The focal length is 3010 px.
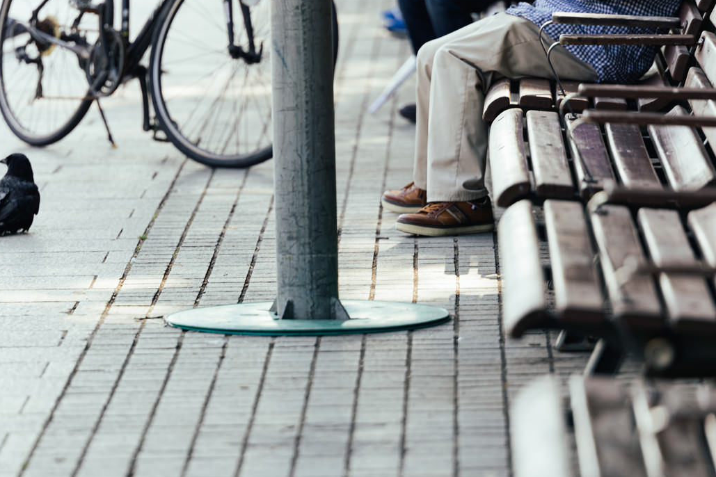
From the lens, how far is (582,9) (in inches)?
433

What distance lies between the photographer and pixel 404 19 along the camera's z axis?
15.5 meters

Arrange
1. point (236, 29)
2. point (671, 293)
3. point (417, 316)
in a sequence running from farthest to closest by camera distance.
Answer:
point (236, 29) > point (417, 316) > point (671, 293)

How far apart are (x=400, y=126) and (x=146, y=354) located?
6.45 m

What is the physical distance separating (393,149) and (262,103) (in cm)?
159

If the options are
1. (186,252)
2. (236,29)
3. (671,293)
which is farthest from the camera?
(236,29)

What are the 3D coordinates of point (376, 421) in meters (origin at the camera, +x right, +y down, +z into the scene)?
(0.05, 0.49, 8.14)

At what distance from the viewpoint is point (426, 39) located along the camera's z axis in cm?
1564

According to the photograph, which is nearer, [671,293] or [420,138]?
[671,293]

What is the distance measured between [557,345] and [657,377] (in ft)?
8.42

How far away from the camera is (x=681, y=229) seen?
7.53 meters

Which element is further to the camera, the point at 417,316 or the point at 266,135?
the point at 266,135

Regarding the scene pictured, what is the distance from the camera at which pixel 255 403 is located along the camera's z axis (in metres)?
8.43

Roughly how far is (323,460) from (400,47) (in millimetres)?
12252

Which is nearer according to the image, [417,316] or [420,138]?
[417,316]

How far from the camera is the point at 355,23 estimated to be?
856 inches

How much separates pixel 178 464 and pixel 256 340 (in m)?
1.79

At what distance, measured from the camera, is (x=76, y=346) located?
31.1ft

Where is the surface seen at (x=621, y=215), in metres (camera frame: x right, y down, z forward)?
(0.68, -0.06, 7.74)

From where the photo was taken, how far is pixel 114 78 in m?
13.9

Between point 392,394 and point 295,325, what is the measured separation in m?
1.11

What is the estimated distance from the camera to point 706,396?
554 centimetres

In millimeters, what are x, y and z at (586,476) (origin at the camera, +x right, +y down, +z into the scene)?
(396, 412, 5211)
